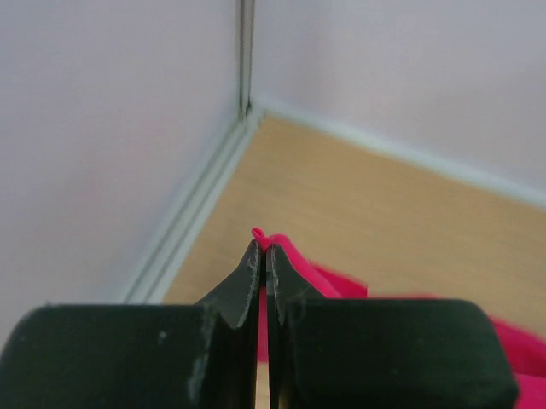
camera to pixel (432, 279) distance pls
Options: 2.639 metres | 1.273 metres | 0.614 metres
0.614 metres

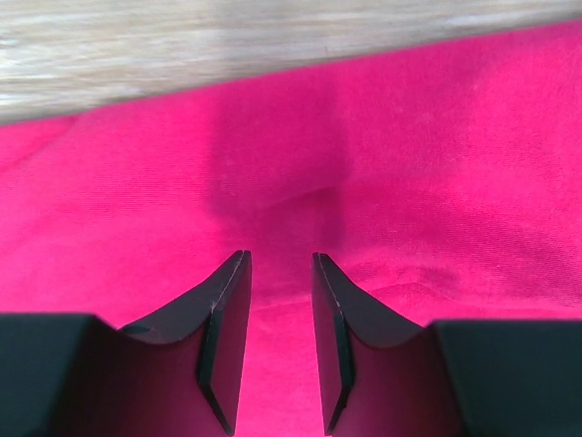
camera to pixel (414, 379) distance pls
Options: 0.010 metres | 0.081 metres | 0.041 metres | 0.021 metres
0.041 metres

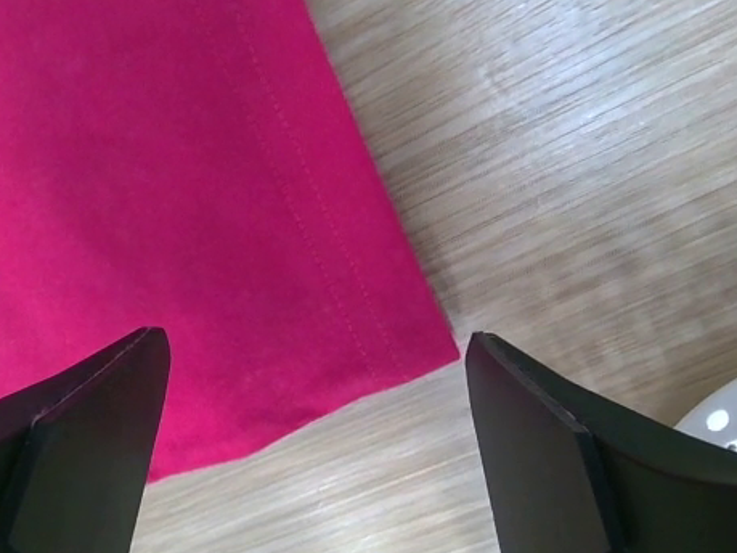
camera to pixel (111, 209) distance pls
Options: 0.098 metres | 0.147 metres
0.147 metres

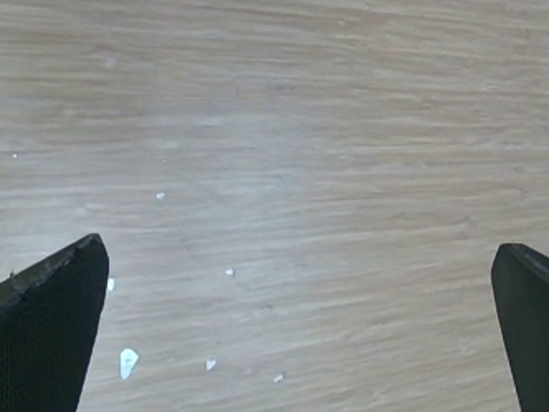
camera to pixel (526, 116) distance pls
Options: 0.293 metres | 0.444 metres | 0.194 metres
0.444 metres

